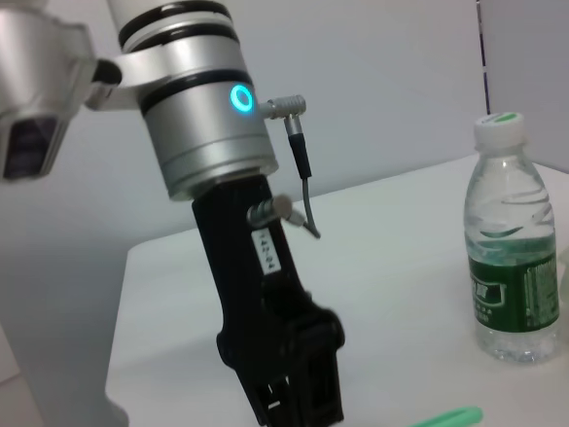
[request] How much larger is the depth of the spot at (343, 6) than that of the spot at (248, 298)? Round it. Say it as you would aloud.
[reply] fifty-five centimetres
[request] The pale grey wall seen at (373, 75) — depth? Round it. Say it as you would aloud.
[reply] eighty-nine centimetres
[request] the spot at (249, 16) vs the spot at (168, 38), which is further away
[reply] the spot at (249, 16)
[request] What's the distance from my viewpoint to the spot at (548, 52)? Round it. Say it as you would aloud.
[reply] seventy-seven centimetres
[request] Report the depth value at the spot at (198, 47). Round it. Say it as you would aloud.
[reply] thirty-two centimetres
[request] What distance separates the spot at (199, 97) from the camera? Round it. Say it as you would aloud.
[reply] thirty-two centimetres
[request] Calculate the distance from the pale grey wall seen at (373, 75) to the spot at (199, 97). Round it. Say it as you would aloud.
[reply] sixty-two centimetres
